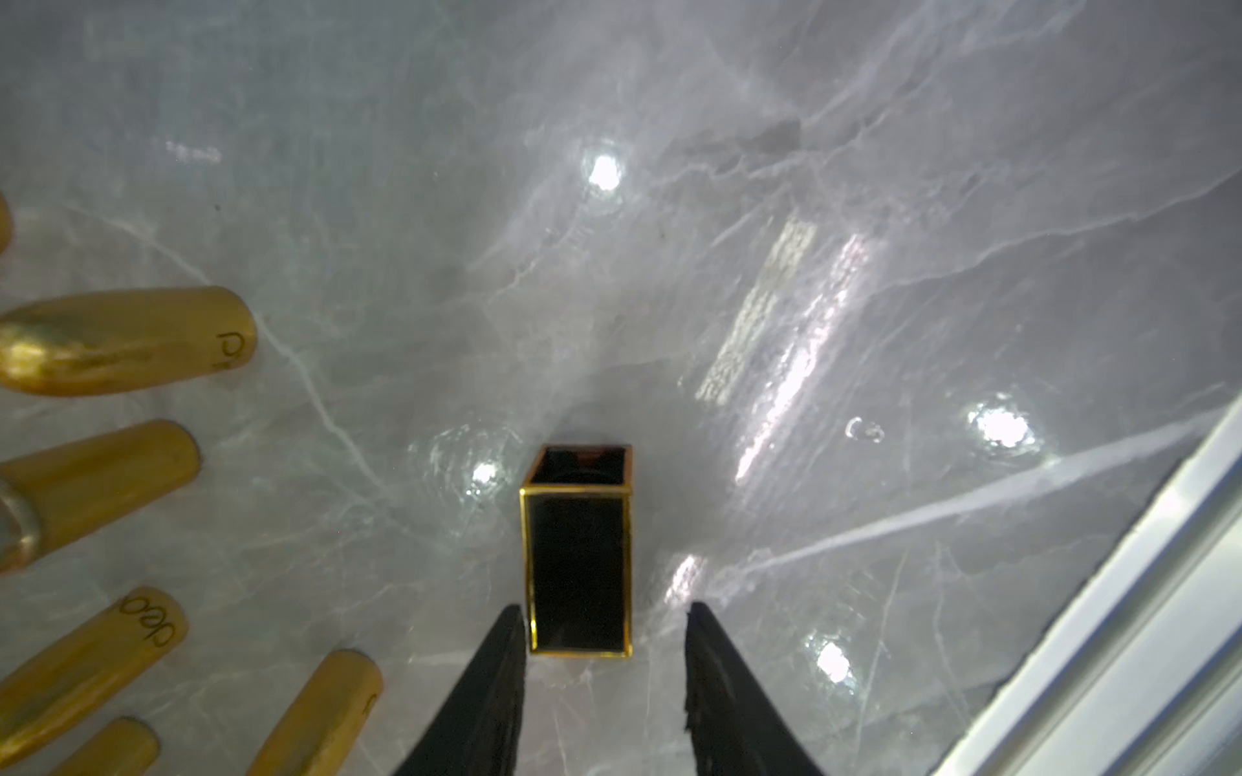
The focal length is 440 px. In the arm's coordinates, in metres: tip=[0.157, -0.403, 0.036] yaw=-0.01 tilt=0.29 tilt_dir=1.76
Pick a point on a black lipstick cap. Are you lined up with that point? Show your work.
Black lipstick cap: pixel (577, 572)
Going straight down, the gripper lands at: (608, 625)
Gap right in the image ≈ -0.006 m
Gap up in the image ≈ 0.014 m
Image right, in the arm's axes = (cos(yaw), sin(yaw)) = (cos(-0.01), sin(-0.01)) = (1.000, -0.010)
Image up, in the arm's axes = (-sin(yaw), cos(yaw)) = (0.010, 1.000)
Move = gap right · image right + gap up · image up = -0.006 · (1.000, -0.010) + 0.014 · (0.010, 1.000) = (-0.006, 0.014) m
New position = tip + move = (0.157, -0.403) + (-0.006, 0.014) = (0.151, -0.389) m
Distance to move = √((-0.006)² + 0.014²) = 0.015 m
Lined up (within 0.02 m)? 0.015 < 0.02, so yes
